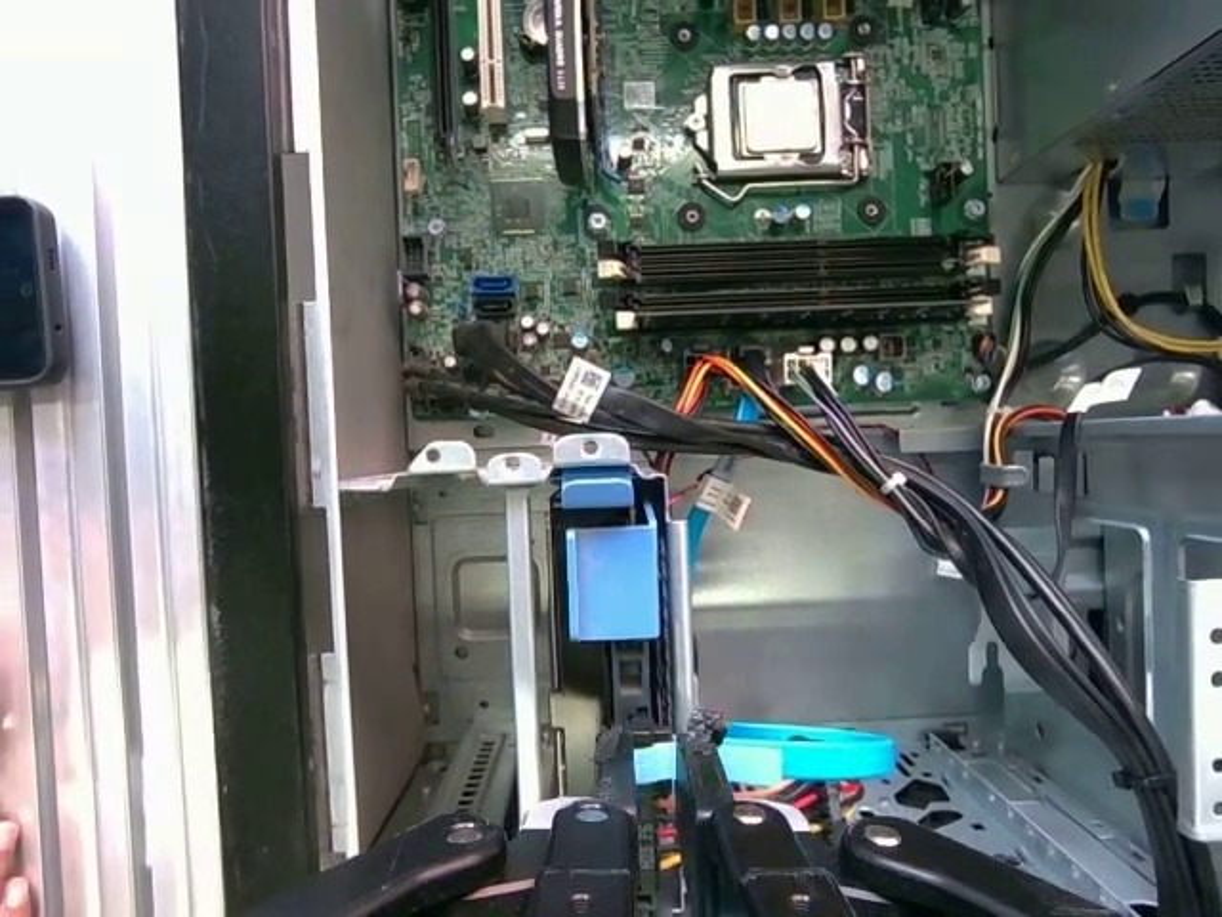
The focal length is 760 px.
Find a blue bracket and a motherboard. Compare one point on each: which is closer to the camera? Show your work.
Blue bracket: pixel (760, 753), depth ≈ 16.9 cm
Motherboard: pixel (646, 186), depth ≈ 31.2 cm
Depths: 16.9 < 31.2
Closer: blue bracket
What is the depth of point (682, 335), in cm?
31.1
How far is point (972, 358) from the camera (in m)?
0.32
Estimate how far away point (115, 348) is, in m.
0.33
